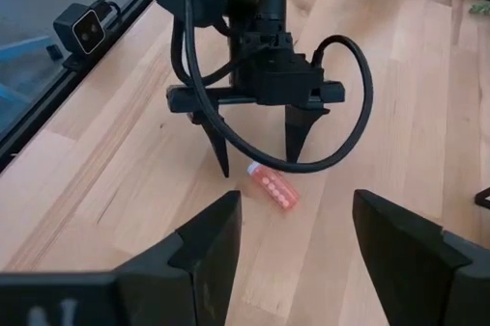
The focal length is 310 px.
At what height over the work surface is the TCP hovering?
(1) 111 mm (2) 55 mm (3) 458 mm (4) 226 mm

4

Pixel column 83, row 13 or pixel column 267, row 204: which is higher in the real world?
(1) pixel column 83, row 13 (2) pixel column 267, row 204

1

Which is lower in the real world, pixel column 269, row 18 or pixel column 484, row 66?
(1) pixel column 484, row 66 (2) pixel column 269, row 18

1

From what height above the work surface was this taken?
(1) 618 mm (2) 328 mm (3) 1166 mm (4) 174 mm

2

